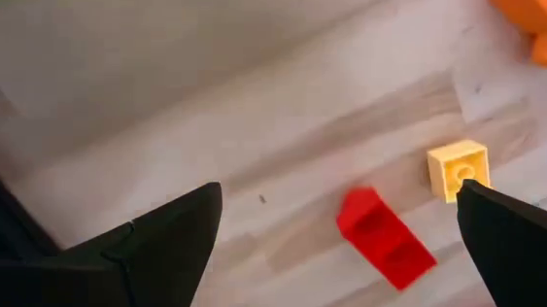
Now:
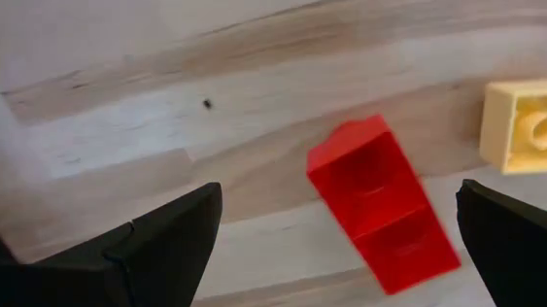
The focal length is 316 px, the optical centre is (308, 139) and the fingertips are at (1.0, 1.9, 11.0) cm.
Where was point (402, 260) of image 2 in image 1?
[402, 268]
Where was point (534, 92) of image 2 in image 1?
[451, 157]
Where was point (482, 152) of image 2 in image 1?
[433, 190]
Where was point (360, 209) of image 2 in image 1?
[372, 242]
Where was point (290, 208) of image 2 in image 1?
[326, 250]
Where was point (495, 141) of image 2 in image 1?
[439, 184]
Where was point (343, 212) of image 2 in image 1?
[363, 246]
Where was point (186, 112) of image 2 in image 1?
[248, 208]
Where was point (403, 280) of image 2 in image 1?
[406, 279]
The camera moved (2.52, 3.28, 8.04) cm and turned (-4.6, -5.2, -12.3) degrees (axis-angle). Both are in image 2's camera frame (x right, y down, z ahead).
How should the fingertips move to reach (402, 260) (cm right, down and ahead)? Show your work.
Match in image 1: (402, 268)
Lens distortion: small
With the camera's turn undone = (402, 268) rotated by (4.6, 5.2, 12.3) degrees = (403, 262)
Disparity in y = 262 - 260 = 2 px, too small to triangulate
Depth by eye: about 12.0 cm
Right of the camera = (x - centre x) * depth / focal length = (402 - 308) * 12.0 / 316 = 3.6 cm
Down from the camera = (y - centre y) * depth / focal length = (260 - 139) * 12.0 / 316 = 4.6 cm
From the fingertips = (right, down, depth) - fingertips = (3.6, 4.6, 12.0) - (1.0, 1.9, 11.0) = (2.6, 2.7, 1.0) cm
Between the fingers? no
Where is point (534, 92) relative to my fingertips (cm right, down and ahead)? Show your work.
Match in image 1: (451, 157)
Lens distortion: small
With the camera's turn undone = (451, 157) rotated by (4.6, 5.2, 12.3) degrees = (481, 166)
Disparity in y = 166 - 92 = 74 px
Pixels from centre = 166 - 139 = 27 px
Depth = (focal length * move down - pixels from centre * move ahead) / disparity = (316 * 3.28 - 27 * 8.04) / 74 = (1036.48 - 217.08) / 74 = 819.4 / 74 = 11.1 cm
Right of the camera: about 8.1 cm
Down from the camera: about -1.6 cm
From the fingertips = (right, down, depth) - fingertips = (8.1, -1.6, 11.1) - (1.0, 1.9, 11.0) = (7.1, -3.5, 0.1) cm
Between the fingers? no
